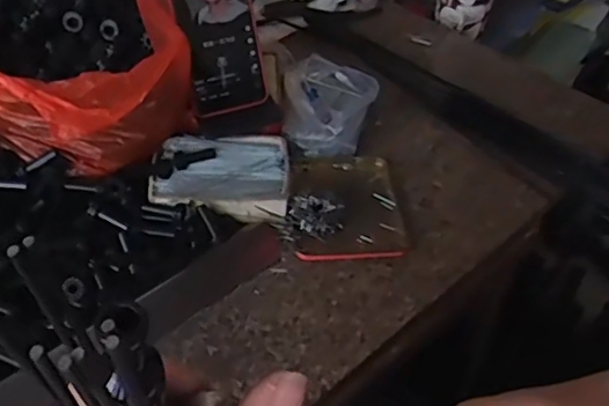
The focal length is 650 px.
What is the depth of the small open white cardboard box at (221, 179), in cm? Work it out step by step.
Edges: (149, 179), (289, 178)
Real size ~ 13.2 cm
Size in pixels = sqrt((289 - 149)**2 + (179 - 178)**2) = 140 px
Distance from the camera = focal length * real size / size in pixels = 650 * 13.2 / 140 = 61.3 cm
